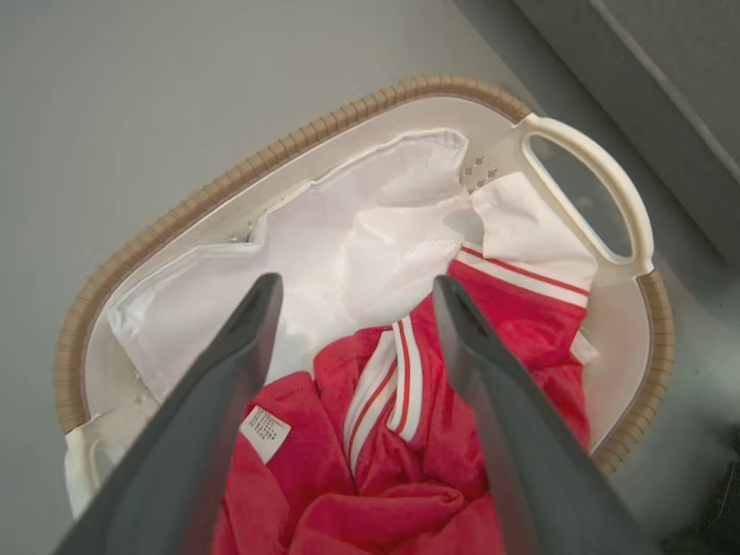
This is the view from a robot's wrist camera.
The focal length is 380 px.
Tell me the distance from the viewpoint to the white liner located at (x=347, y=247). 29.7cm
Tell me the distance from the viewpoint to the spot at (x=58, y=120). 31.3cm
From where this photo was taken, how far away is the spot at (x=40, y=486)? 27.3cm
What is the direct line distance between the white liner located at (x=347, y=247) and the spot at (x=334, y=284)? 3.1cm
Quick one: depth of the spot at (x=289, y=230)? 24.7cm
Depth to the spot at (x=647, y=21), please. 28.0cm
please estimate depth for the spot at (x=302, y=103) 36.0cm
